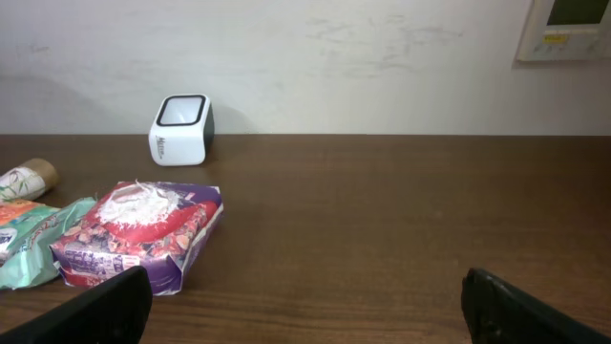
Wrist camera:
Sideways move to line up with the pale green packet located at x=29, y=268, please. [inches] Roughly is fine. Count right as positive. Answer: -10
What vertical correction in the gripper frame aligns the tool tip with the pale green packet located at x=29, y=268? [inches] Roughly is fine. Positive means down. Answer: 5
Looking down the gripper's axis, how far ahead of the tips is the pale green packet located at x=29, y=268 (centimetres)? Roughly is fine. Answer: 15
